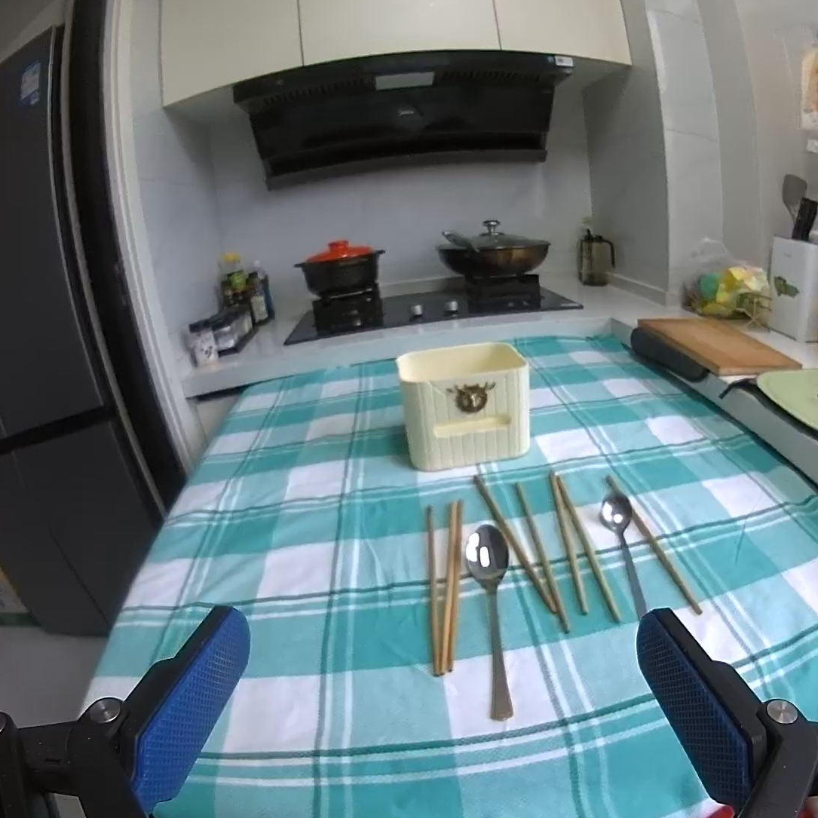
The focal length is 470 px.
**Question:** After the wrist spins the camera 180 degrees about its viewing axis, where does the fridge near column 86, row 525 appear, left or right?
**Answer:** right

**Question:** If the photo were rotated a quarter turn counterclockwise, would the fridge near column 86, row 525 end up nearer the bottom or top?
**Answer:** bottom

